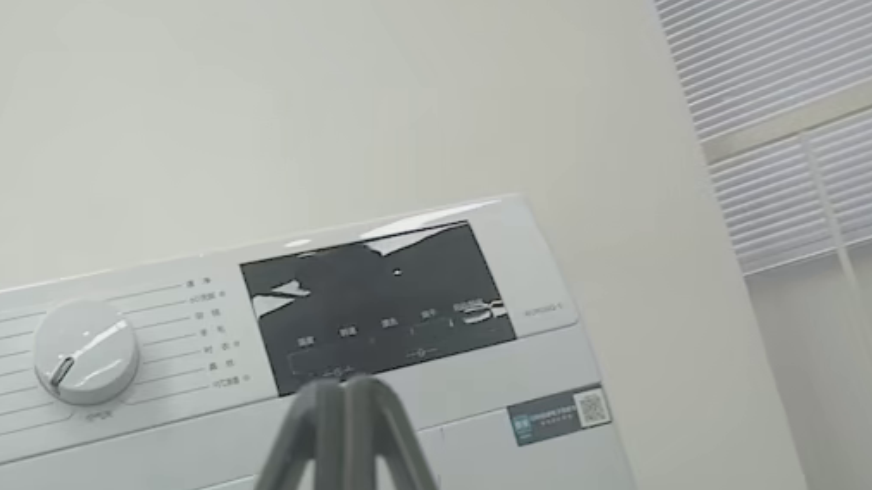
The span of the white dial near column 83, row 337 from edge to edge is 2.2 inches.
